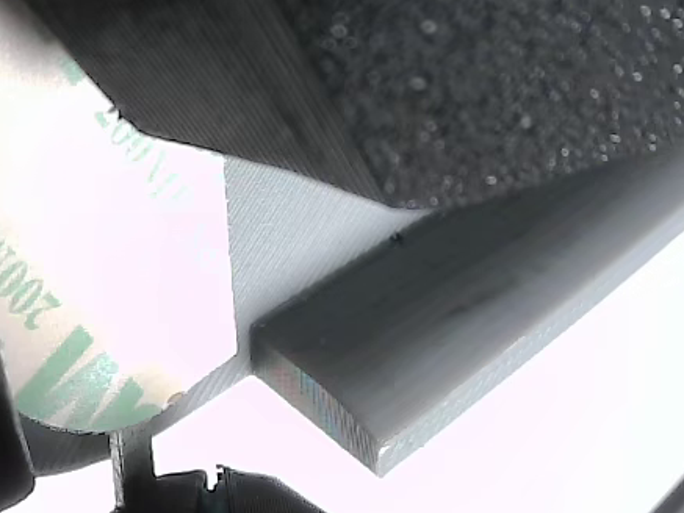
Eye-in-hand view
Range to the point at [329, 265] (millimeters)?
126 millimeters
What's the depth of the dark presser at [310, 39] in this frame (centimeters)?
5.3 centimeters
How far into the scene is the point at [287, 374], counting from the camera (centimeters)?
12.0 centimeters
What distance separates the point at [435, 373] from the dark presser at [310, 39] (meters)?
0.071 meters
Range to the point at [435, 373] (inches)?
4.7 inches
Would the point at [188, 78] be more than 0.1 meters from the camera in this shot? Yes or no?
no
